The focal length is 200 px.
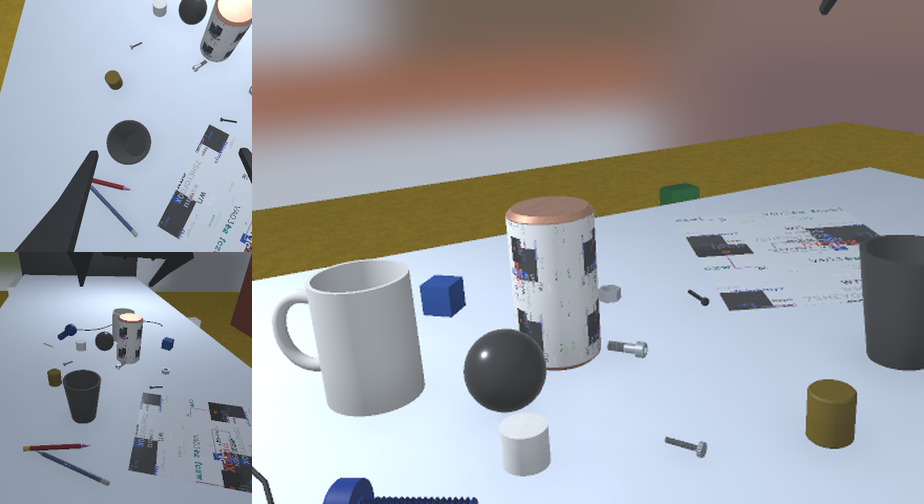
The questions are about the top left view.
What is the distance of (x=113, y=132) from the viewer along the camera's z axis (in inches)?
12.80

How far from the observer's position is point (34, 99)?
0.443 m

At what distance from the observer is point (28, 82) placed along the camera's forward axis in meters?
0.451

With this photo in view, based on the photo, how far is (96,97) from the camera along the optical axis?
1.381ft

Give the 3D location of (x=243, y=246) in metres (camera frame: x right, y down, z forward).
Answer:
(0.205, 0.209, 0.333)

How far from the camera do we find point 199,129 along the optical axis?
37.6 cm

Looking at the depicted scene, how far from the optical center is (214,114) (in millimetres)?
375

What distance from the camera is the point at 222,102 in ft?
1.233

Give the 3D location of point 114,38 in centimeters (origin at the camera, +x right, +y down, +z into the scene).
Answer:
(-2.3, -18.7, 43.5)

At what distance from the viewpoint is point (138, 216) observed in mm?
372

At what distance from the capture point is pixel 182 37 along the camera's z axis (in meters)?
0.410

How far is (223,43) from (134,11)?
0.218 metres

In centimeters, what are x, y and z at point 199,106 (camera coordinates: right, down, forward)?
(14.5, -3.8, 38.2)
